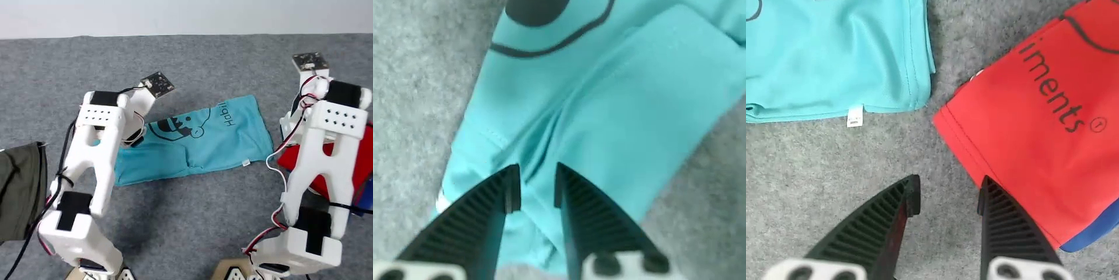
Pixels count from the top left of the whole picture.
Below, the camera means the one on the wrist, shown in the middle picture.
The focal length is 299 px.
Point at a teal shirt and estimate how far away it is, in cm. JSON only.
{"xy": [626, 94], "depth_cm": 15.4}
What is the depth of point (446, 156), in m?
0.19
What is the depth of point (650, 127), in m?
0.16
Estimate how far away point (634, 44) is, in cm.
15.2
